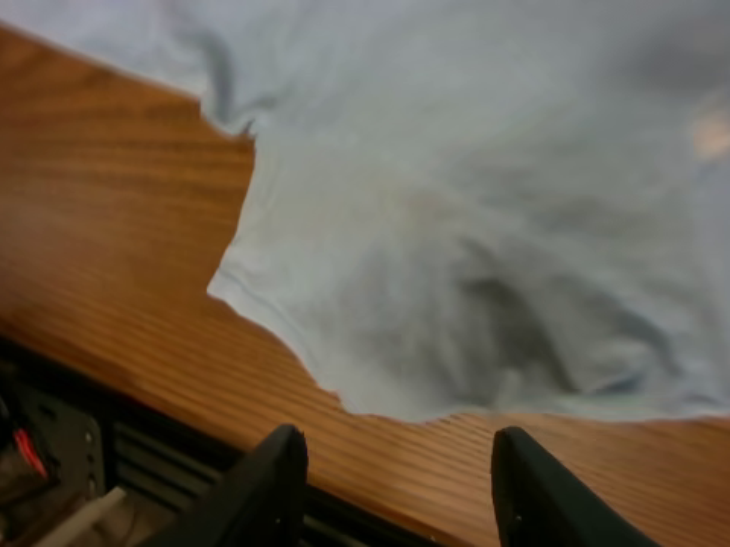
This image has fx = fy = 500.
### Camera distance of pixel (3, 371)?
I'd say 13.2 inches.

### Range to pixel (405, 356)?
I'd say 8.4 inches.

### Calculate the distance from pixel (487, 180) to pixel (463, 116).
My estimate is 1.0 inches.

